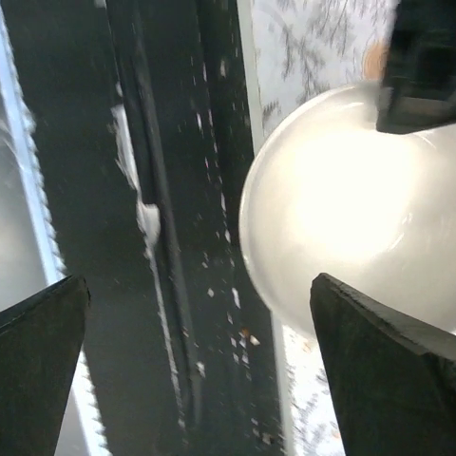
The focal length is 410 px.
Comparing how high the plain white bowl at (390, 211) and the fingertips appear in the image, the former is higher.
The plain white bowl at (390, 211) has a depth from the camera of 0.21m.
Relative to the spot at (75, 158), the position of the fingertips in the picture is lower.
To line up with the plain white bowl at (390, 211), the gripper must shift right.
